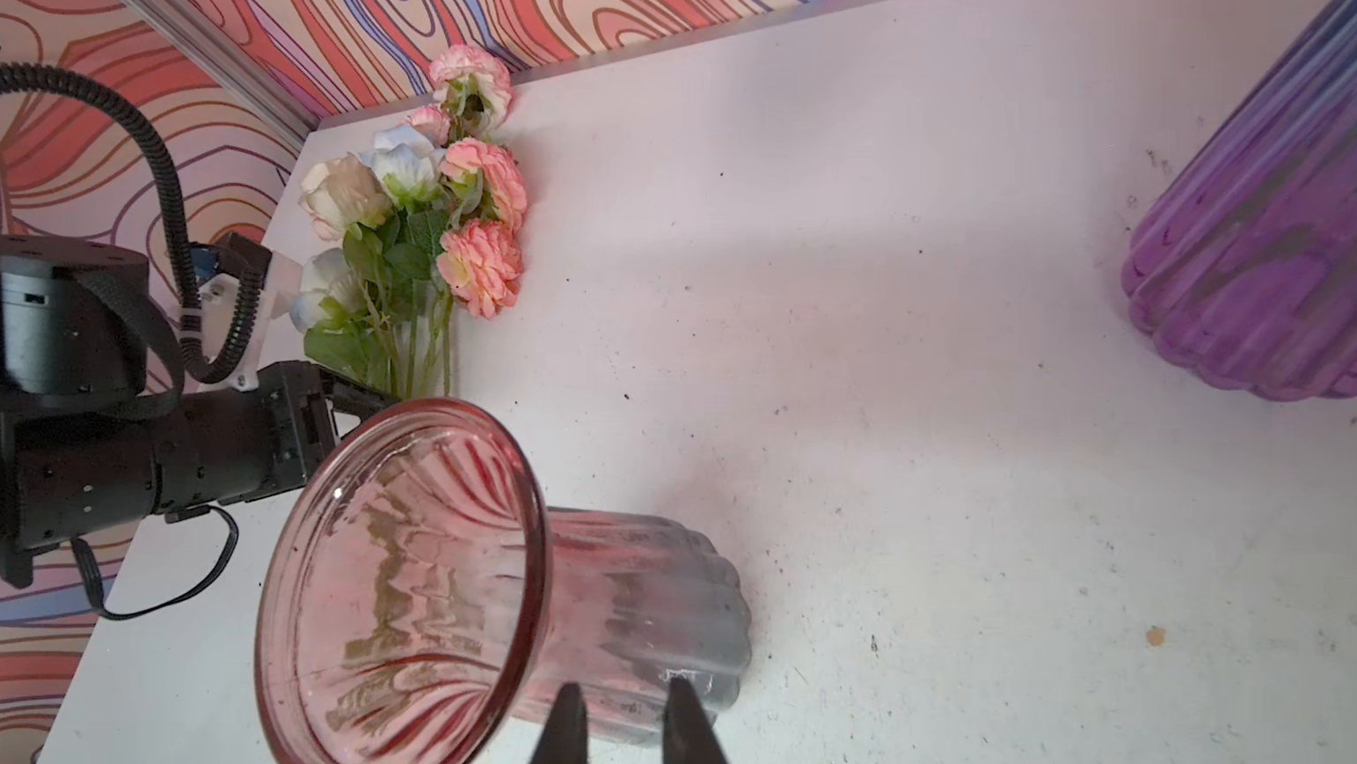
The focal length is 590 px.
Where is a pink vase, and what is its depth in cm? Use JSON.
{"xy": [446, 598], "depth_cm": 20.1}
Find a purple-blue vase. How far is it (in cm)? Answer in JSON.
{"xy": [1308, 272], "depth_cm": 20.8}
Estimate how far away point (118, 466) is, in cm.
26.9
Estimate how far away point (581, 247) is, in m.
0.47
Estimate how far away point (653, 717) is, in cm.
23.7
